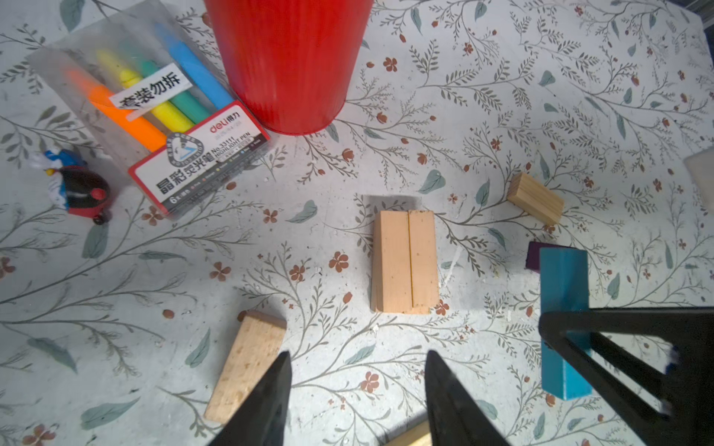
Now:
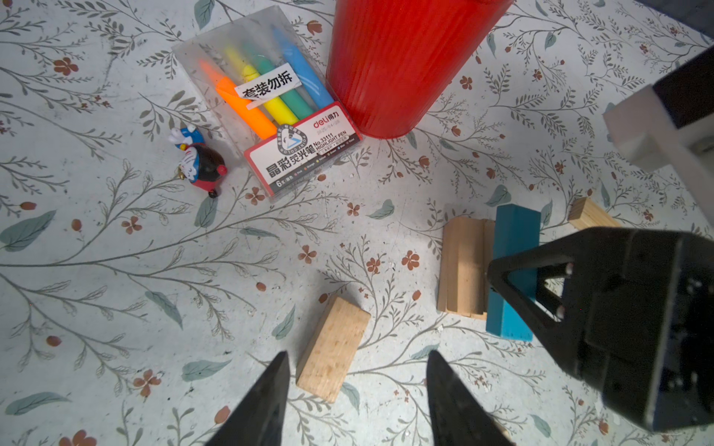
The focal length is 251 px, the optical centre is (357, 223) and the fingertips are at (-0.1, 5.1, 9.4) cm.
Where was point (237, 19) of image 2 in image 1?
[112, 16]
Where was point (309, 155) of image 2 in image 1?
[208, 164]
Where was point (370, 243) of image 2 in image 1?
[292, 250]
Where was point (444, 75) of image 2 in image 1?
[345, 60]
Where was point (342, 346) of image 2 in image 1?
[254, 368]
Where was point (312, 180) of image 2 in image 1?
[219, 190]
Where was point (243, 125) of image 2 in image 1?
[130, 139]
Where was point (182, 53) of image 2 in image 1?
[44, 63]
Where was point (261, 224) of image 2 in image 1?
[163, 245]
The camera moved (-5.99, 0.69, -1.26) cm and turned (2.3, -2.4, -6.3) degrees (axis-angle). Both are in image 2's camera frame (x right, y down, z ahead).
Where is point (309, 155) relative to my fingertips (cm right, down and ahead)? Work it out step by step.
In image 1: (208, 164)
Lens distortion: small
With the camera's turn undone = (208, 164) rotated by (-2.3, 2.4, 6.3) degrees = (230, 161)
Parallax in x = 230 - 309 = -79 px
Pixels from centre = 230 - 357 = -127 px
Depth = (focal length * move right - pixels from centre * move ahead) / parallax = (251 * (-5.99) - (-127) * (-1.26)) / (-79) = (-1503.49 - 160.02) / (-79) = -1663.51 / (-79) = 21.1 cm
Right of the camera ~ -4.0 cm
Down from the camera ~ -5.3 cm
Offset = (right, down, depth) - fingertips = (-4.0, -5.3, 21.1) - (-0.1, 5.1, 9.4) = (-3.9, -10.4, 11.7) cm
Would closing now pinch that exact spot? no
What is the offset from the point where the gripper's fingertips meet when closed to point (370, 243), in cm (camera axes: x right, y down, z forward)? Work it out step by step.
In image 1: (292, 250)
Lens distortion: small
With the camera's turn undone = (292, 250) rotated by (-2.3, 2.4, 6.3) degrees = (300, 253)
Parallax in x = 300 - 370 = -70 px
Pixels from centre = 300 - 357 = -57 px
Depth = (focal length * move right - pixels from centre * move ahead) / parallax = (251 * (-5.99) - (-57) * (-1.26)) / (-70) = (-1503.49 - 71.82) / (-70) = -1575.31 / (-70) = 22.5 cm
Right of the camera = (x - centre x) * depth / focal length = (370 - 357) * 22.5 / 251 = 1.2 cm
Down from the camera = (y - centre y) * depth / focal length = (243 - 223) * 22.5 / 251 = 1.8 cm
Offset = (right, down, depth) - fingertips = (1.2, 1.8, 22.5) - (-0.1, 5.1, 9.4) = (1.3, -3.3, 13.1) cm
Would closing now pinch that exact spot? no
